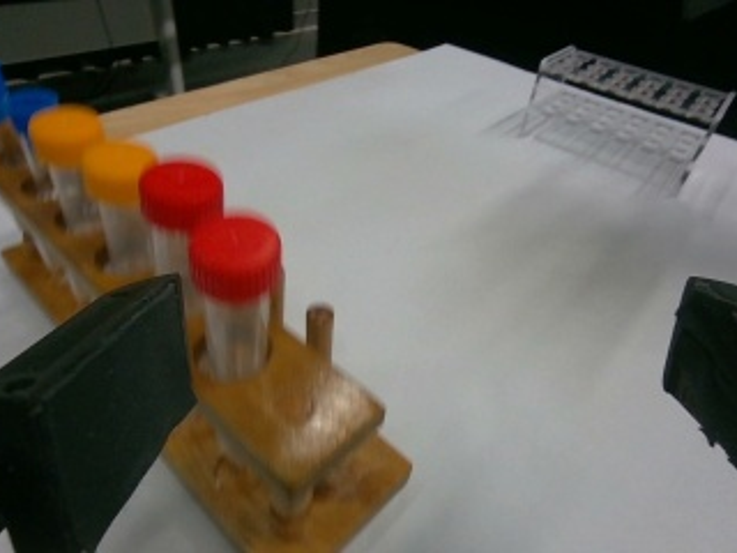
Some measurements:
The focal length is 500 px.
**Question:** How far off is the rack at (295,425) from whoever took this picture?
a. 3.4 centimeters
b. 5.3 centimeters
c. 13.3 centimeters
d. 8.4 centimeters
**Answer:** c

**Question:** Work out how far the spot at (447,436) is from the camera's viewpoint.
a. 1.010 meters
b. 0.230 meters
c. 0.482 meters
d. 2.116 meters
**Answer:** b

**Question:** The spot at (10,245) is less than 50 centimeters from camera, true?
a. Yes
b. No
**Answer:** a

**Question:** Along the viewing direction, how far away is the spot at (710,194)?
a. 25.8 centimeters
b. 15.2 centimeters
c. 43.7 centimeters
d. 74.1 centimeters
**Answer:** c

